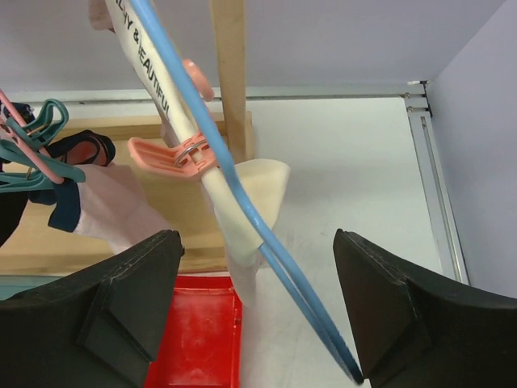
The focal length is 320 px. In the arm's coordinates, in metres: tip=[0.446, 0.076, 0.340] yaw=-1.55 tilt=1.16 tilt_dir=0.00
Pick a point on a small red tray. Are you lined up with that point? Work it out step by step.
Small red tray: pixel (199, 349)
Spot straight below the gripper: (244, 270)
Gap right in the picture ≈ -0.060 m
Gap up in the picture ≈ -0.109 m
Picture right, in the arm's axes = (cos(yaw), sin(yaw)) = (cos(-1.55), sin(-1.55)) = (0.021, -1.000)
Picture up, in the arm's axes = (-sin(yaw), cos(yaw)) = (1.000, 0.021)
Move = gap right × picture right + gap up × picture up = -0.060 × (0.021, -1.000) + (-0.109) × (1.000, 0.021) = (-0.110, 0.058) m
New position = tip + move = (0.446, 0.076) + (-0.110, 0.058) = (0.336, 0.134) m
Distance to move = √((-0.110)² + 0.058²) = 0.124 m
Lined up (within 0.02 m)? 0.124 ≥ 0.02, so no
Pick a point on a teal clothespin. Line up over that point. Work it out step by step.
Teal clothespin: pixel (38, 132)
Spot straight below the gripper: (244, 270)
Gap right in the picture ≈ -0.140 m
Gap up in the picture ≈ 0.072 m
Picture right, in the arm's axes = (cos(yaw), sin(yaw)) = (cos(-1.55), sin(-1.55)) = (0.021, -1.000)
Picture up, in the arm's axes = (-sin(yaw), cos(yaw)) = (1.000, 0.021)
Move = gap right × picture right + gap up × picture up = -0.140 × (0.021, -1.000) + 0.072 × (1.000, 0.021) = (0.069, 0.142) m
New position = tip + move = (0.446, 0.076) + (0.069, 0.142) = (0.515, 0.218) m
Distance to move = √(0.069² + 0.142²) = 0.158 m
Lined up before moving (within 0.02 m)? 0.158 ≥ 0.02, so no
